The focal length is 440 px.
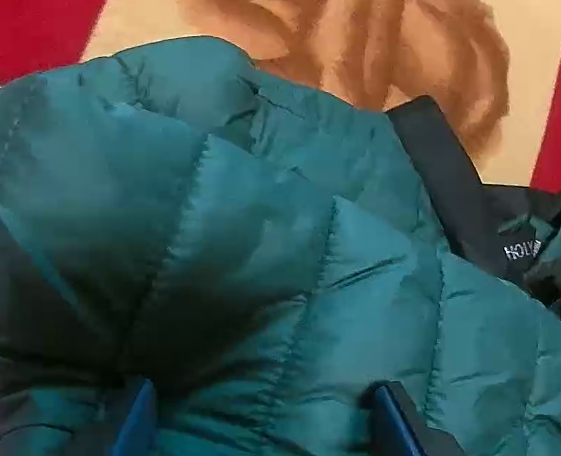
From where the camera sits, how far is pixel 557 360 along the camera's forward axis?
0.148m

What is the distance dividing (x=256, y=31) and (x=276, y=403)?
0.564 ft

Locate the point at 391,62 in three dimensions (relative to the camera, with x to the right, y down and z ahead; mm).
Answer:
(59, -90, 217)

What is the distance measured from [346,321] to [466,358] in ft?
0.155

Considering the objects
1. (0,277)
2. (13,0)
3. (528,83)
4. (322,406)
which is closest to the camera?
(0,277)

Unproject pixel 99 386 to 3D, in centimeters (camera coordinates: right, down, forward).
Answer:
(-4.4, 3.7, 9.3)

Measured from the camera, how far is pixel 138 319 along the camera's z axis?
0.094 meters

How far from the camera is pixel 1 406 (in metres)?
0.081

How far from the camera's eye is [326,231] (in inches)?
4.81

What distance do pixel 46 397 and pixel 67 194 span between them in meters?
0.047

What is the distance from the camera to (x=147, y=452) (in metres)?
0.090

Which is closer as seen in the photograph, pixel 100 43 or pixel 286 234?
pixel 286 234

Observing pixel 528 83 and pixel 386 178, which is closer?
pixel 386 178

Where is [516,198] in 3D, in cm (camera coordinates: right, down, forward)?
(14.7, -2.2, 24.3)

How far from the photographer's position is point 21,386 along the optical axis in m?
0.083

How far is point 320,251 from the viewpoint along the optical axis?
0.391 ft

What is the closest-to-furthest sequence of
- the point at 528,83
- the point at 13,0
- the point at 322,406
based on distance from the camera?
the point at 322,406 < the point at 13,0 < the point at 528,83

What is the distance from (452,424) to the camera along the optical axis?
0.373 feet

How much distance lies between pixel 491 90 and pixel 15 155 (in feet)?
0.810

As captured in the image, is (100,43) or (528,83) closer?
(100,43)

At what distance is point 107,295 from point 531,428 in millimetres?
149

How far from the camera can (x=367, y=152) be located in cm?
18.0

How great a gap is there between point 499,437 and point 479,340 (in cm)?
3.4
